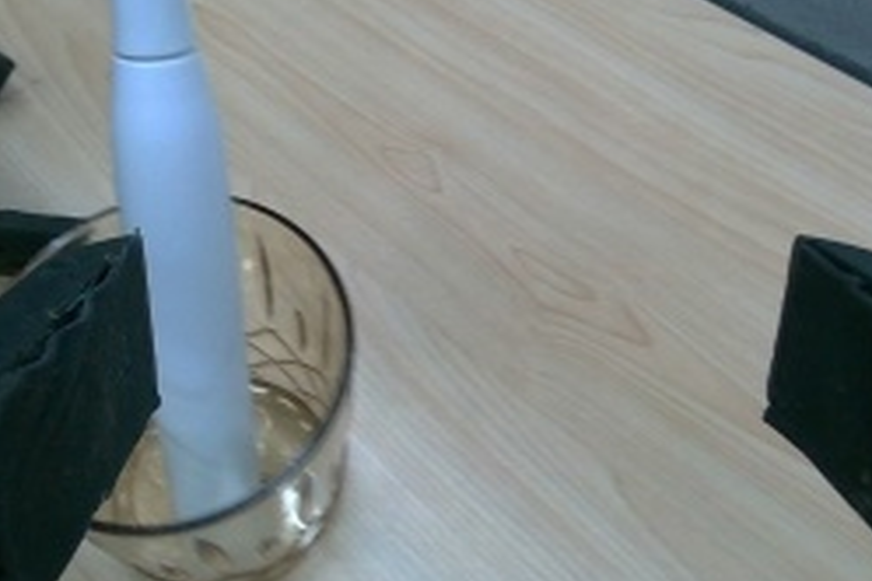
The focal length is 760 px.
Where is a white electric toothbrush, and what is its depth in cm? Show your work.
Location: (166, 117)
Edges: (116, 166), (220, 149)
Span in the image = √((220 - 116)² + (166 - 149)²) = 105 px
Actual span ≈ 2.1 cm
Distance from the camera = focal length × actual span / span in the image = 760 × 2.1 / 105 = 15.2 cm
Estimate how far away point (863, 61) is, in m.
1.232
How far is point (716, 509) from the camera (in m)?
0.244
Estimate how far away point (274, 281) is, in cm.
19.5
